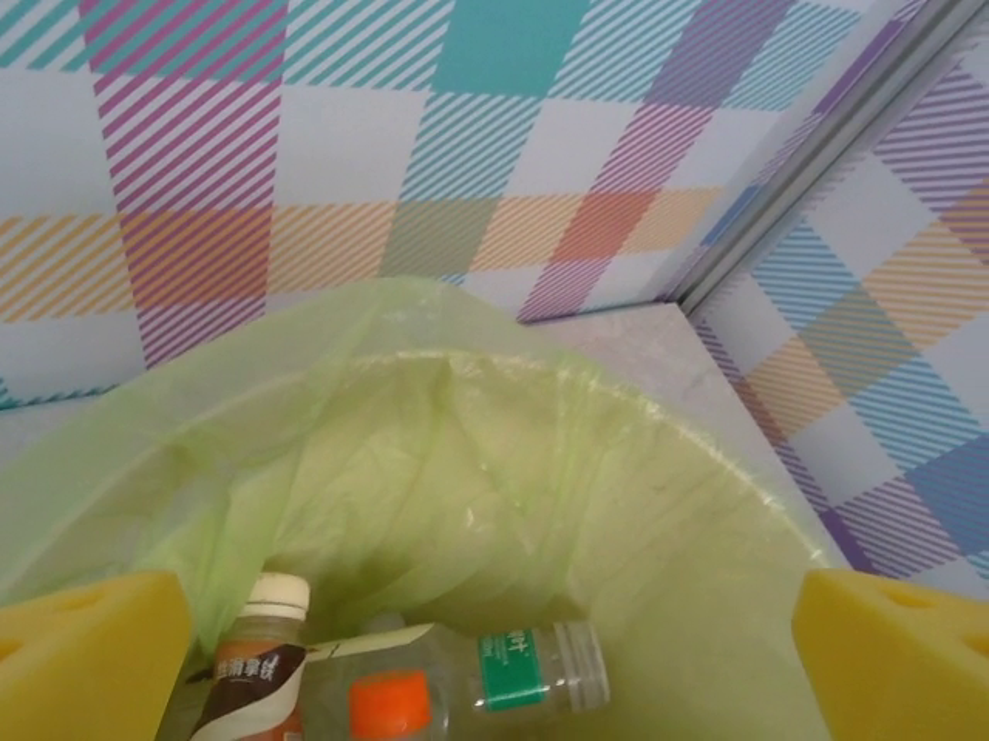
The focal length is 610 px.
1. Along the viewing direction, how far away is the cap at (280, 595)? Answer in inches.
Close to 10.2 in.
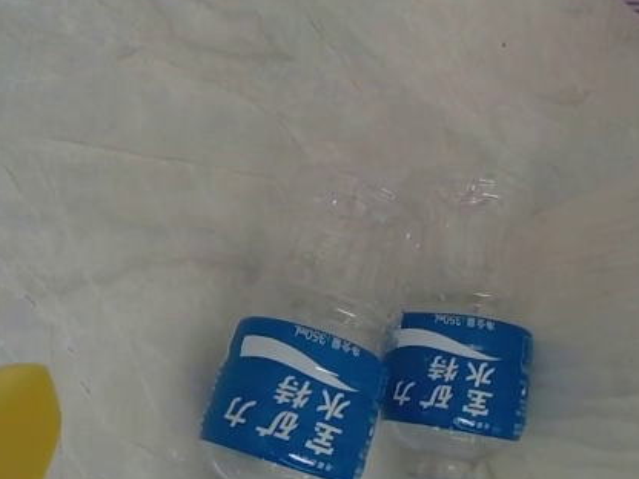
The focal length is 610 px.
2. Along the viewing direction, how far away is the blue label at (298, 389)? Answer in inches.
Close to 8.2 in.
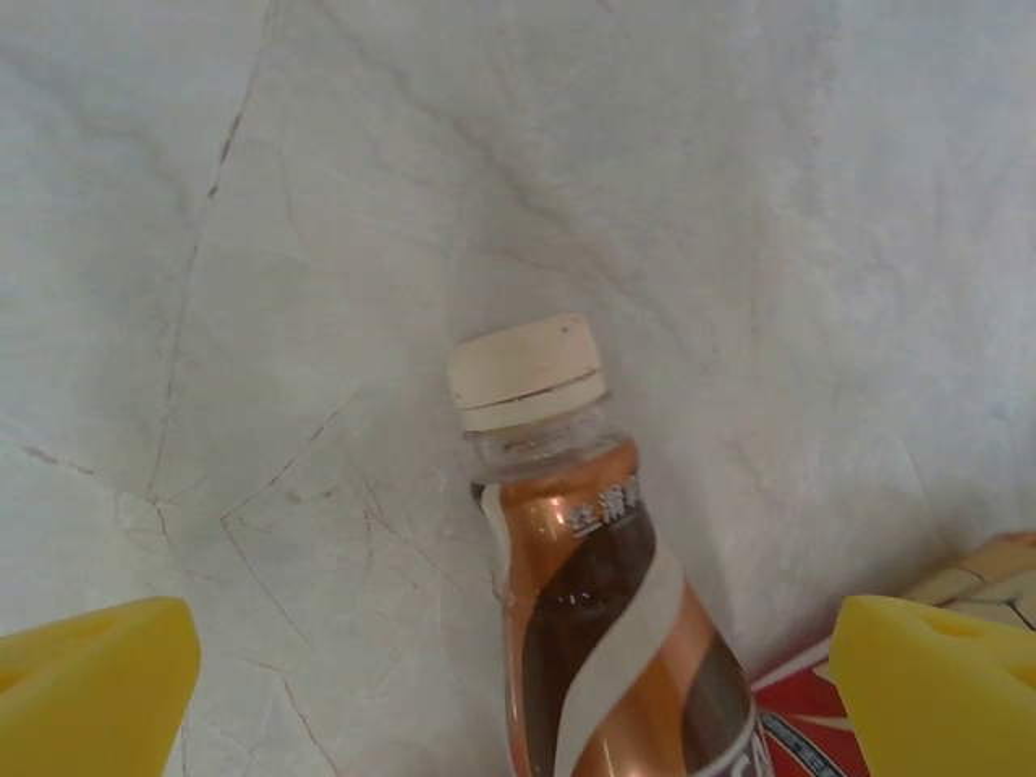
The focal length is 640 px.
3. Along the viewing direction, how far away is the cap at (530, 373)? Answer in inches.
Close to 4.9 in.
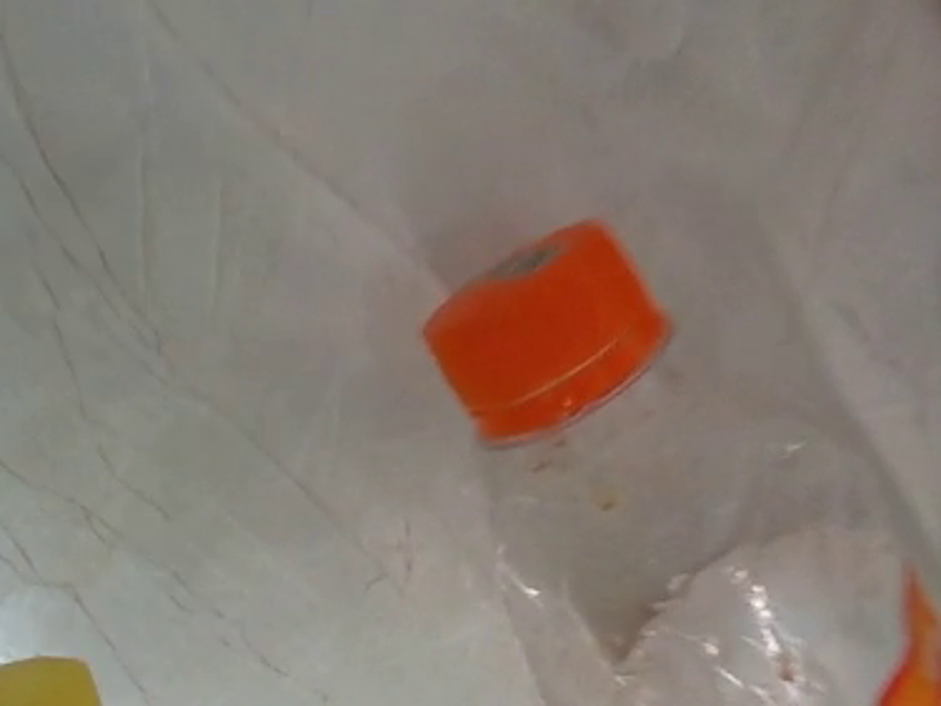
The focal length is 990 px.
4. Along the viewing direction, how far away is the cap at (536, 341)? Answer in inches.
Close to 5.2 in.
